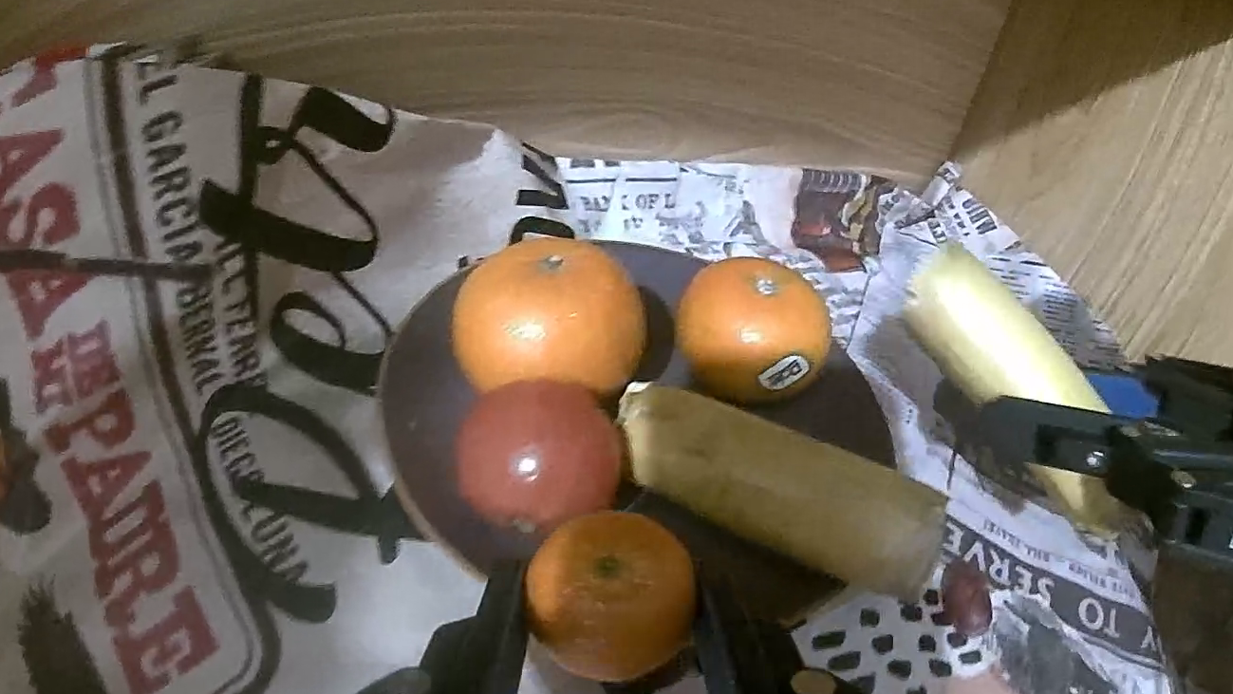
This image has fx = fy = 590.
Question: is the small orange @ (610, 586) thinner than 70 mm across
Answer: Yes.

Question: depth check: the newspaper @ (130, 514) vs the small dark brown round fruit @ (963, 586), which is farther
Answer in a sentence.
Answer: The small dark brown round fruit is further.

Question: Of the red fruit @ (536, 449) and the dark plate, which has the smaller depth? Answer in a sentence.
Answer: The red fruit is closer to the camera.

